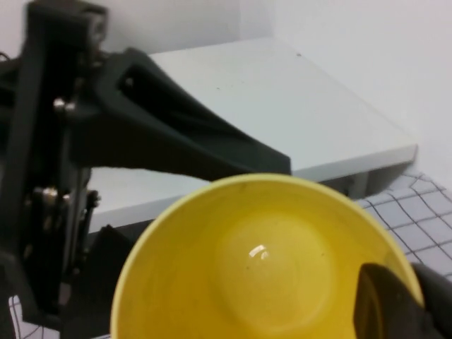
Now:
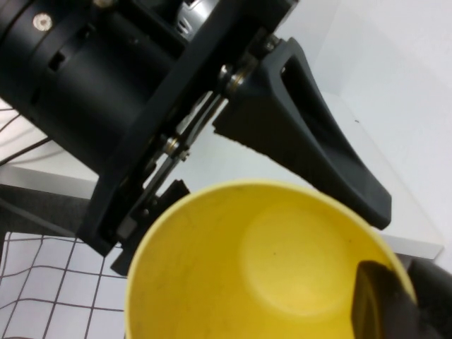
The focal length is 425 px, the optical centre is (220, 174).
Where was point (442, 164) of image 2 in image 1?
[387, 67]
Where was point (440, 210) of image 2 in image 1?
[401, 111]
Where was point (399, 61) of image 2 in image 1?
out of view
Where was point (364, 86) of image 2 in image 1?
[292, 18]
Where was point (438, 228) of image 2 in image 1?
[406, 129]
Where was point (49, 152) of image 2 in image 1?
hidden
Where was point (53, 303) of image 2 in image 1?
out of view
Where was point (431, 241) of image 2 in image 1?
[402, 144]
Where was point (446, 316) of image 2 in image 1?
on the gripper
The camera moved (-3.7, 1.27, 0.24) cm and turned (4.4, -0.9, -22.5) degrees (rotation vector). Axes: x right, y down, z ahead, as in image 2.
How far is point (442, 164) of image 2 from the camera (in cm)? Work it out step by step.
In image 1: (387, 67)
Lens distortion: small
Corrected for the turn = (387, 67) rotated by (-4.4, 0.9, 22.5) degrees = (415, 172)
Disparity in x = 415 - 442 = -27 px
Pixels from centre = 415 - 220 = 195 px
Depth = (focal length * move right - pixels from centre * move ahead) / disparity = (425 * (-3.7) - 195 * 0.24) / (-27) = (-1572.5 - 46.8) / (-27) = -1619.3 / (-27) = 60.0 cm
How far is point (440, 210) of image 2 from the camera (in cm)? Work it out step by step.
In image 1: (401, 111)
Lens distortion: small
Corrected for the turn = (401, 111) rotated by (-4.4, 0.9, 22.5) degrees = (413, 218)
Disparity in x = 413 - 440 = -27 px
Pixels from centre = 413 - 220 = 193 px
Depth = (focal length * move right - pixels from centre * move ahead) / disparity = (425 * (-3.7) - 193 * 0.24) / (-27) = (-1572.5 - 46.32) / (-27) = -1618.82 / (-27) = 60.0 cm
